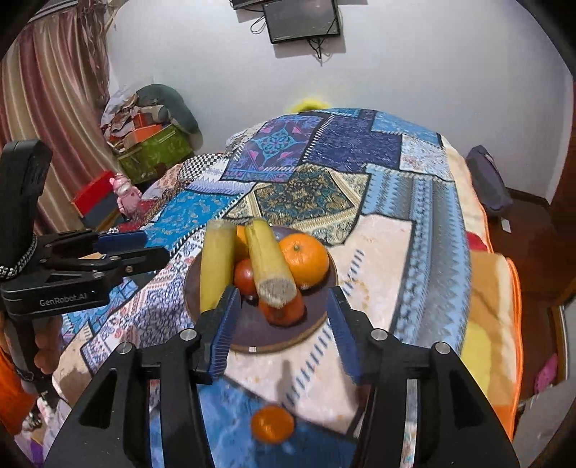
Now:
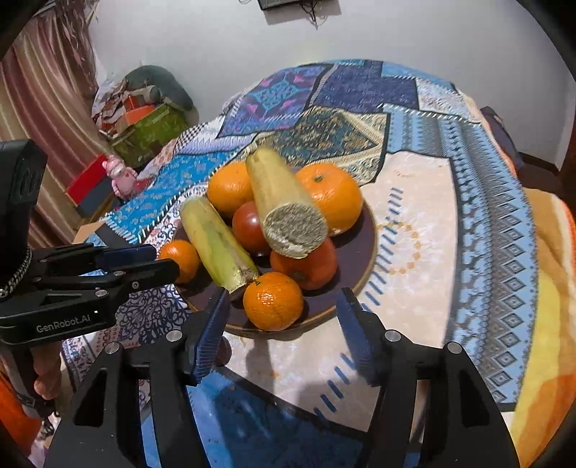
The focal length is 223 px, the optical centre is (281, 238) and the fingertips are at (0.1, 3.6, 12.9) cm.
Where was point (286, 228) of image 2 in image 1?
[271, 289]
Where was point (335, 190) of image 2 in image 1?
[307, 259]
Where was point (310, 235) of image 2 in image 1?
[286, 294]
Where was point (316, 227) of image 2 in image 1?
[287, 292]
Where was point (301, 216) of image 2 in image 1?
[281, 284]
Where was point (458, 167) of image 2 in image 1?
[417, 231]
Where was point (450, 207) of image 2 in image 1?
[399, 270]
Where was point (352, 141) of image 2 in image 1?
[334, 202]
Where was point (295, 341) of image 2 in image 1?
[271, 359]
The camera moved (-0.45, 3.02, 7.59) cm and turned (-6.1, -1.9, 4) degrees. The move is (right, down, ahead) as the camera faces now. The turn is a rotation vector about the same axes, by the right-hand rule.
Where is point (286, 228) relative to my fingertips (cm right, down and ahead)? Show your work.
In image 1: (271, 289)
Lens distortion: small
Without the rotation = (271, 289) rotated by (6.1, 1.9, -4) degrees = (281, 265)
Disparity in y = 265 - 228 = 37 px
Pixels from centre = 265 - 238 = 27 px
Depth = (focal length * move down - pixels from centre * move ahead) / disparity = (223 * 3.02 - 27 * 7.59) / 37 = (673.46 - 204.93) / 37 = 468.53 / 37 = 12.7 cm
Right of the camera = (x - centre x) * depth / focal length = (286 - 281) * 12.7 / 223 = 0.3 cm
Down from the camera = (y - centre y) * depth / focal length = (228 - 238) * 12.7 / 223 = -0.6 cm
From the fingertips = (right, down, depth) - fingertips = (0.3, -0.6, 12.7) - (0.1, 3.6, 12.9) = (0.2, -4.2, -0.2) cm
Between the fingers? no
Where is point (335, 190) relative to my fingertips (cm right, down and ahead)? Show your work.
In image 1: (307, 259)
Lens distortion: small
Without the rotation = (307, 259) rotated by (6.1, 1.9, -4) degrees = (315, 233)
Disparity in y = 233 - 190 = 43 px
Pixels from centre = 233 - 238 = -5 px
Depth = (focal length * move down - pixels from centre * move ahead) / disparity = (223 * 3.02 - (-5) * 7.59) / 43 = (673.46 - (-37.95)) / 43 = 711.41 / 43 = 16.5 cm
Right of the camera ~ 4.2 cm
Down from the camera ~ -3.7 cm
From the fingertips = (right, down, depth) - fingertips = (4.2, -3.7, 16.5) - (0.1, 3.6, 12.9) = (4.1, -7.3, 3.6) cm
Between the fingers? no
